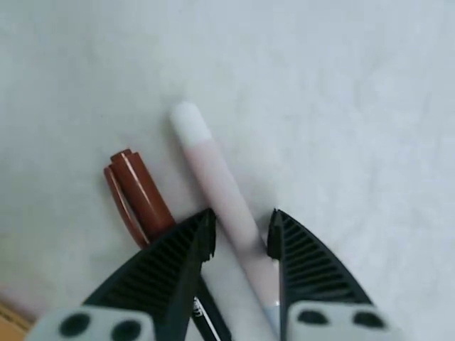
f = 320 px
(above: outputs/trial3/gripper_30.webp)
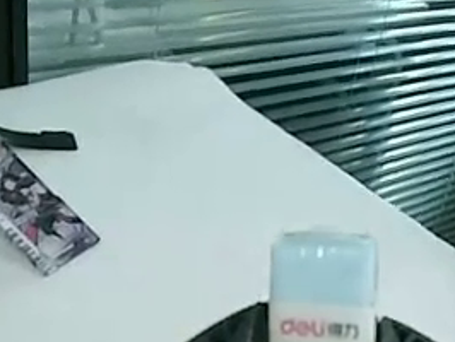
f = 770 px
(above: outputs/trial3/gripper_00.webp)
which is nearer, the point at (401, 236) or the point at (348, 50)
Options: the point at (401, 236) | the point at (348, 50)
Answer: the point at (401, 236)
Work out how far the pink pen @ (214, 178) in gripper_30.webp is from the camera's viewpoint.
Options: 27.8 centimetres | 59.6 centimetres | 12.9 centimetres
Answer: 12.9 centimetres
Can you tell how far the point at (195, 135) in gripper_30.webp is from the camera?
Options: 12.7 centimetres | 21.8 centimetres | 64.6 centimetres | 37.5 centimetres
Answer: 12.7 centimetres
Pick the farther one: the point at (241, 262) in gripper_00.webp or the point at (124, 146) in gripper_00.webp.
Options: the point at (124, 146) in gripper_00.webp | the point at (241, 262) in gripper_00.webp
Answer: the point at (124, 146) in gripper_00.webp
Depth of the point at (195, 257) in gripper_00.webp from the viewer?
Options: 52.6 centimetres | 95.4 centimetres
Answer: 52.6 centimetres
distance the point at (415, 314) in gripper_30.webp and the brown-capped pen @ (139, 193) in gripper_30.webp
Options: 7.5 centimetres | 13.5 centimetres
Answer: 13.5 centimetres
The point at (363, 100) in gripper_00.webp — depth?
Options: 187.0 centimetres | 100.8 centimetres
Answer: 100.8 centimetres
